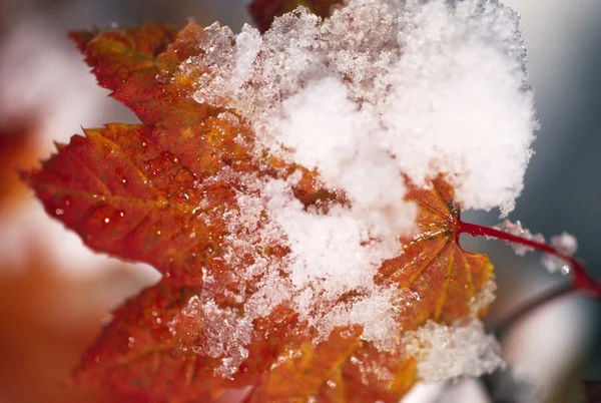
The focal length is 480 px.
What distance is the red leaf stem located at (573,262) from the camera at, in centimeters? ~6.5 cm
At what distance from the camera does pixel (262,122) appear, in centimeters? ~6.4 cm
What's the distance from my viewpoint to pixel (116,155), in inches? ~2.6 in
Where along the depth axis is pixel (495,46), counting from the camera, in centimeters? ~6.5 cm
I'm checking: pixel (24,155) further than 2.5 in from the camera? yep
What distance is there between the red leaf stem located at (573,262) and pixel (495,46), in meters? ~0.031 m
